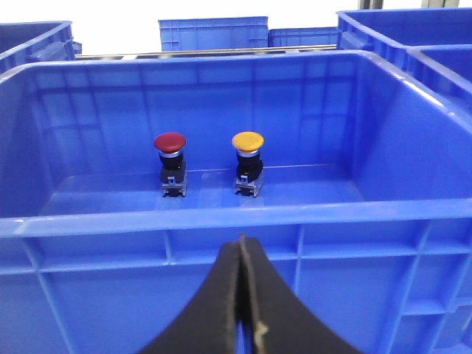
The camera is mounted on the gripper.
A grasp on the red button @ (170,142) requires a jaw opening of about 0.038 meters.
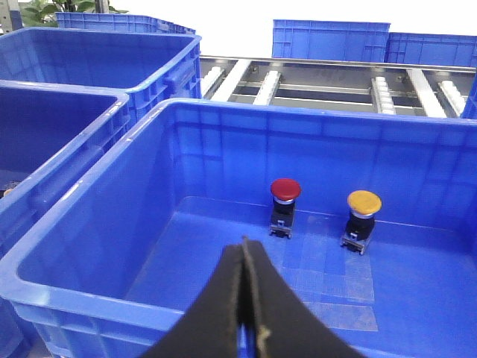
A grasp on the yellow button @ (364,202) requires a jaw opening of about 0.038 meters.
